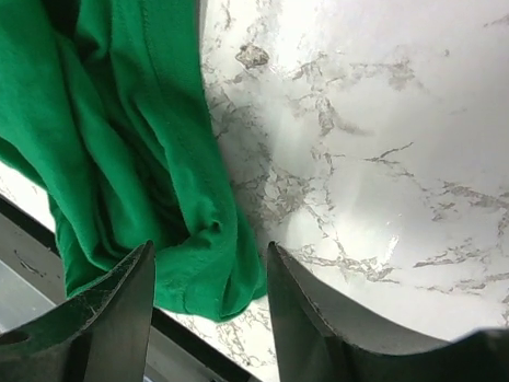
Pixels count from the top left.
<question>Tell me how far into the scene the cloth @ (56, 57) sits, measured from the camera. Tell me briefly.</question>
<answer>156 mm or so.</answer>
<question>Checking alignment with the cloth: does the arm go left or right? Tell me briefly.</question>
<answer>Left, that's it.</answer>
